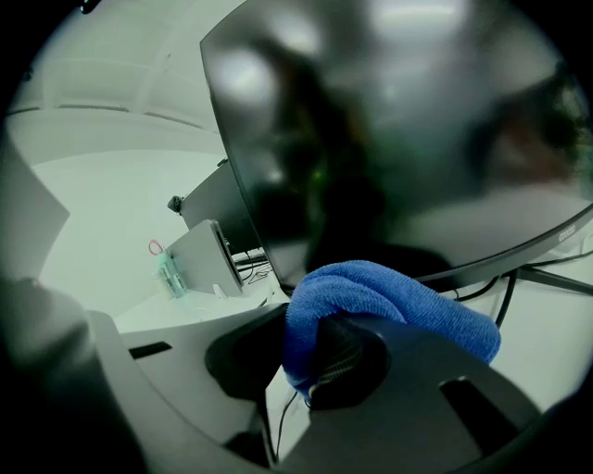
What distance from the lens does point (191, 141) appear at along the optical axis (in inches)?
74.56

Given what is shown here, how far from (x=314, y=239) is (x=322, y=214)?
20mm

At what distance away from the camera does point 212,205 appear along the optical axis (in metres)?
0.575

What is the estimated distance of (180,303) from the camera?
0.487 meters

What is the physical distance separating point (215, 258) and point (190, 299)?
35.3 cm

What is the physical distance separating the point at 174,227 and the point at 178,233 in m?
0.095

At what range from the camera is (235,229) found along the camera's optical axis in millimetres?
561

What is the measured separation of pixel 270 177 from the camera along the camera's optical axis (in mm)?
98

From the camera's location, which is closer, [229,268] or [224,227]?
[229,268]

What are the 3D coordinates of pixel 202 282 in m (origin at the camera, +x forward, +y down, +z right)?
(0.487, 0.191, -0.400)

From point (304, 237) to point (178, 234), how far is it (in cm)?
204.6

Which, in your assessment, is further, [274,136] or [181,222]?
[181,222]

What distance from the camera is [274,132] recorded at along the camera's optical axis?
0.086 metres

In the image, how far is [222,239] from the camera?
381 mm

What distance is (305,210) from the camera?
9.7 centimetres

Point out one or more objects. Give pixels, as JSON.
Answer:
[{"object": "screen", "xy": [398, 119]}, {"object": "cloth", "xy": [388, 297]}]

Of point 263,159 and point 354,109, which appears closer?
point 354,109

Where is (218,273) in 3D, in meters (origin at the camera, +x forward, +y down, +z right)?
(0.391, 0.117, -0.256)
